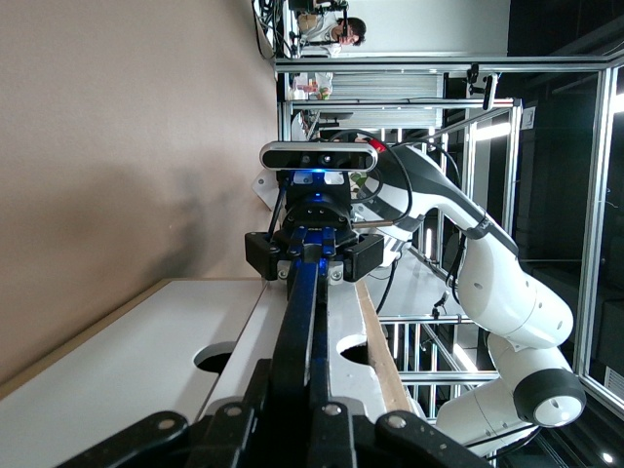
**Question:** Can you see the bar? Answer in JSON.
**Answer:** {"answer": true}

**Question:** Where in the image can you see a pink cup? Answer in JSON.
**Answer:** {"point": null}

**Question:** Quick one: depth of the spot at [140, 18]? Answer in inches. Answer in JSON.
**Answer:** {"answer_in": 13.7}

